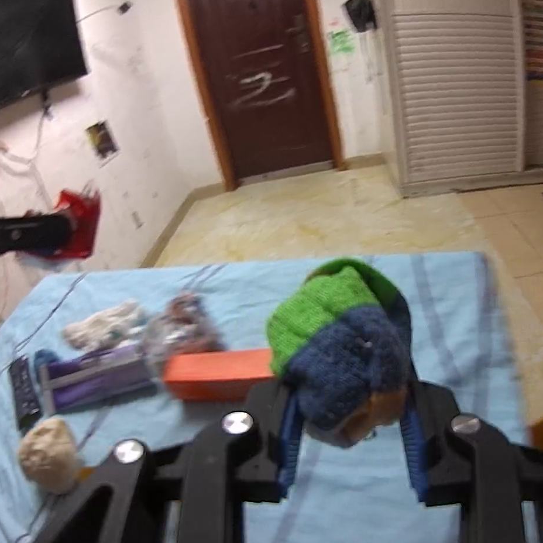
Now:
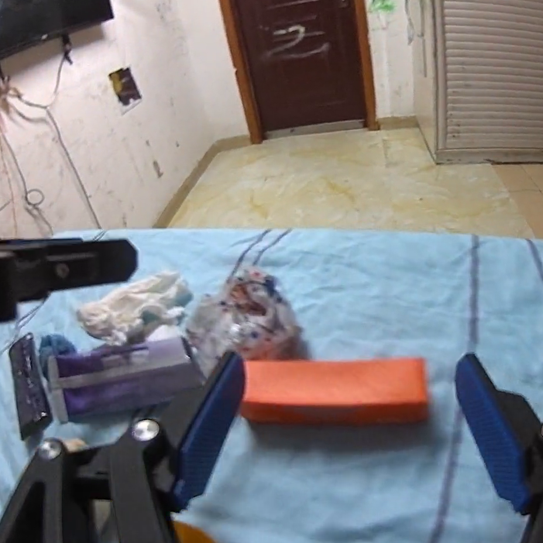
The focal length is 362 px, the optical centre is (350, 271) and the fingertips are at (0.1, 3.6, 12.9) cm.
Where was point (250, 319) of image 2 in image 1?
[182, 328]
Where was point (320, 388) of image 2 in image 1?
[226, 368]
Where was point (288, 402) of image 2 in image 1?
[203, 379]
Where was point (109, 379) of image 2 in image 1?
[84, 377]
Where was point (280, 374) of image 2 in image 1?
[199, 361]
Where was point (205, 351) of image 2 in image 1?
[152, 352]
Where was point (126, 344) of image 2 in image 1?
[97, 351]
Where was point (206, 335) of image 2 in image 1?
[154, 341]
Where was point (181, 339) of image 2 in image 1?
[138, 346]
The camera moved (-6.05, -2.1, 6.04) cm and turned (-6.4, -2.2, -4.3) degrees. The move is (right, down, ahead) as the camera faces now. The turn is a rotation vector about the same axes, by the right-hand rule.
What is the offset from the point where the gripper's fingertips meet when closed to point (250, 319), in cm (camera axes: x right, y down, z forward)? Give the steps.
Match in image 1: (182, 328)
Lens distortion: too large to triangulate
Depth ≈ 18.8 cm
Right of the camera ≈ -5.3 cm
Down from the camera ≈ 2.6 cm
Offset = (right, down, depth) − fingertips = (-5.3, 2.6, 18.8) − (0.1, 3.6, 12.9) = (-5.4, -1.0, 5.9) cm
Would the fingertips close on that exact spot? no
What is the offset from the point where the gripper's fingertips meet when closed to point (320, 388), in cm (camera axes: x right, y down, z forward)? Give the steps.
Match in image 1: (226, 368)
Lens distortion: too large to triangulate
Depth ≈ 15.5 cm
Right of the camera ≈ -1.3 cm
Down from the camera ≈ 5.2 cm
Offset = (right, down, depth) − fingertips = (-1.3, 5.2, 15.5) − (0.1, 3.6, 12.9) = (-1.4, 1.6, 2.6) cm
Would the fingertips close on that exact spot? no
